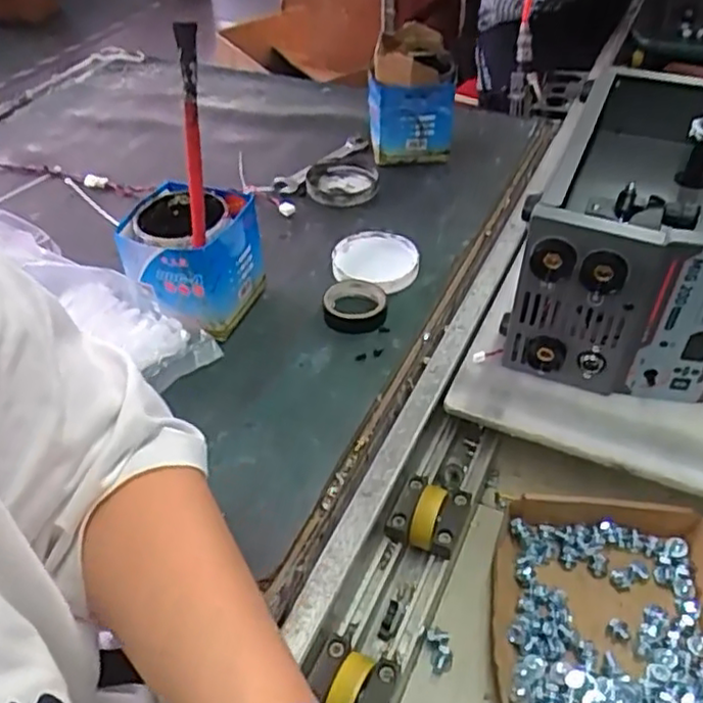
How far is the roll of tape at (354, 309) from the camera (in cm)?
64.3
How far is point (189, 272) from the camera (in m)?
0.577
